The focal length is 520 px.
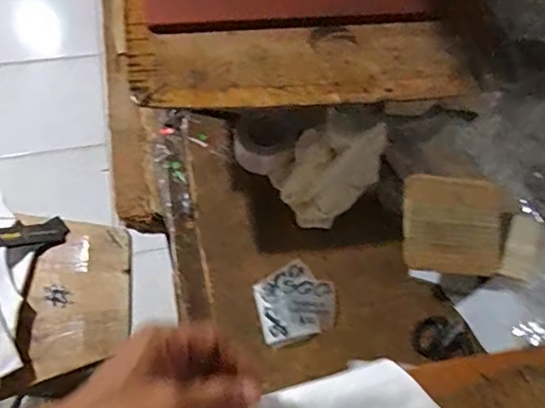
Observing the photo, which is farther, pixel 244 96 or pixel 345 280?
pixel 345 280

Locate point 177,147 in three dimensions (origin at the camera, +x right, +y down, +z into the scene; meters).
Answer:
(-0.125, -0.075, 0.681)

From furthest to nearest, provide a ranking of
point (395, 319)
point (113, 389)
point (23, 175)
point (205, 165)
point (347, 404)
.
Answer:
point (23, 175), point (205, 165), point (395, 319), point (347, 404), point (113, 389)

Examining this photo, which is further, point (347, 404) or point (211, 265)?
point (211, 265)

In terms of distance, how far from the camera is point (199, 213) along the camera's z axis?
0.634m

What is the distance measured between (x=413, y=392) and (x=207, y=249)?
0.301 metres

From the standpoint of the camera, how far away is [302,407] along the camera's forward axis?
386 mm

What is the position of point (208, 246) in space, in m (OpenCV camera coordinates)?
(-0.076, 0.051, 0.616)

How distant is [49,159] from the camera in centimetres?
169.9

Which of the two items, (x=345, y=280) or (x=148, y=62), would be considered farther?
(x=345, y=280)

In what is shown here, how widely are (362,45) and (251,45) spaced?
0.127m

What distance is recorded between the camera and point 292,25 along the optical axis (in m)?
0.579

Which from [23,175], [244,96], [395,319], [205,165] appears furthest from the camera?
[23,175]

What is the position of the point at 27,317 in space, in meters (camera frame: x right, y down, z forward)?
(-0.339, 0.157, 0.721)

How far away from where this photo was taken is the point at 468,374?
418 millimetres

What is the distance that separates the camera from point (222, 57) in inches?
21.41

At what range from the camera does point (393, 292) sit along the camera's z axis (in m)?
0.602

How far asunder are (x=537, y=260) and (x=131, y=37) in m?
0.511

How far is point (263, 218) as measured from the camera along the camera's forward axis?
2.101 feet

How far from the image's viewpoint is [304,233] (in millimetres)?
631

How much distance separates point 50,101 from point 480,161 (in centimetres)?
153.2

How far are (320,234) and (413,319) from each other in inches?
5.73

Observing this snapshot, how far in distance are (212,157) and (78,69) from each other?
1368mm
